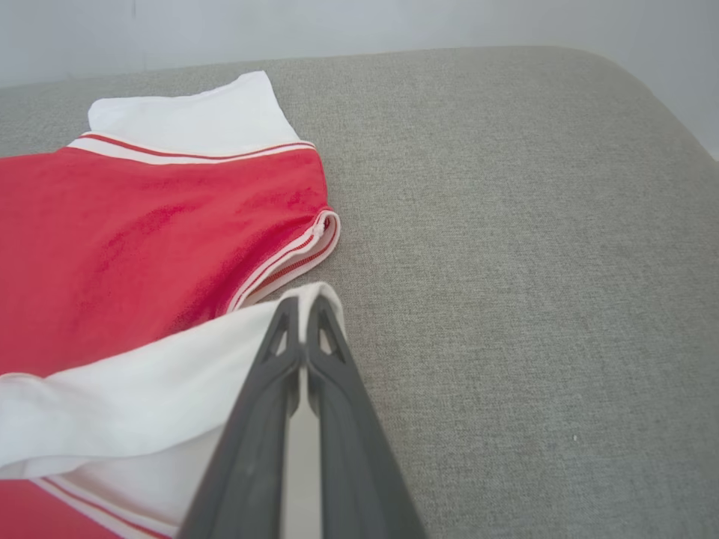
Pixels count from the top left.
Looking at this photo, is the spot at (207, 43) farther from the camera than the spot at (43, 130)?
Yes.

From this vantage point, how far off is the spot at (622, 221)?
Around 8.9 in.

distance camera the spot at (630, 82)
Around 12.9 in.

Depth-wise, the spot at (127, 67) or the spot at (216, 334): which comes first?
The spot at (216, 334).

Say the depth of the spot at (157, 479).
Around 4.6 in.

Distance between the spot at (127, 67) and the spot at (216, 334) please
Around 18.7 in.

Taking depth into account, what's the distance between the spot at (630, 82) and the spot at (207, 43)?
Around 16.8 in.

